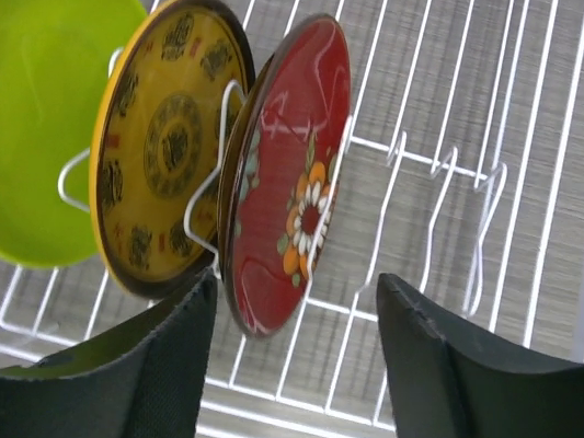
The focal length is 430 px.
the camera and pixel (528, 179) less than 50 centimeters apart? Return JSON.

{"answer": true}

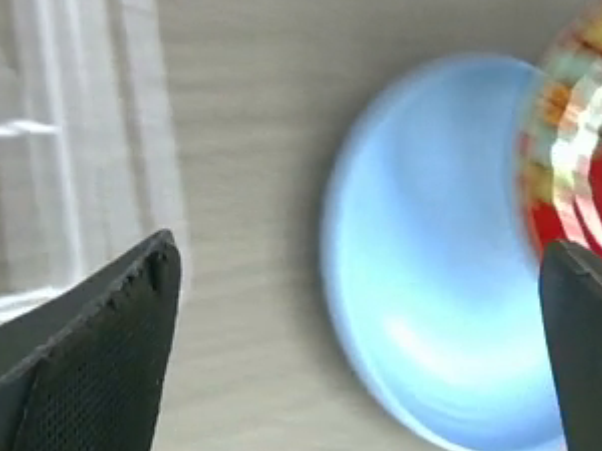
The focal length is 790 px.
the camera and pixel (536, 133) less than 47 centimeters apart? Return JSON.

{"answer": true}

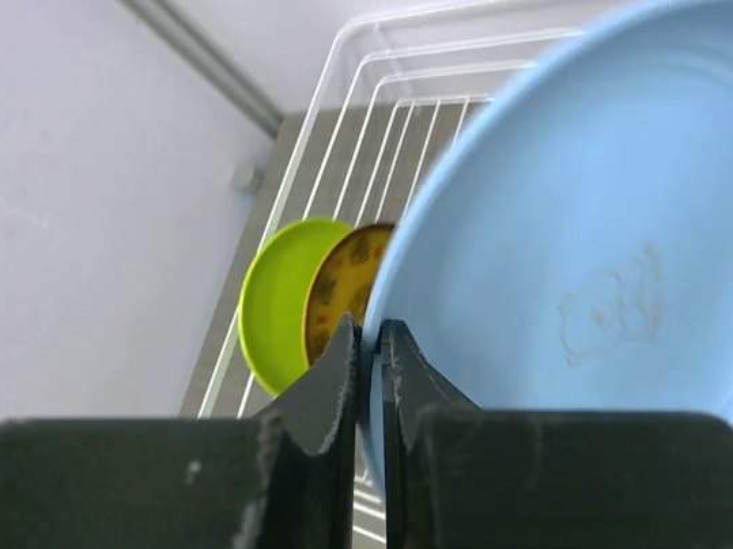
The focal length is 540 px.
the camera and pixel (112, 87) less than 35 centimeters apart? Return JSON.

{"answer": false}

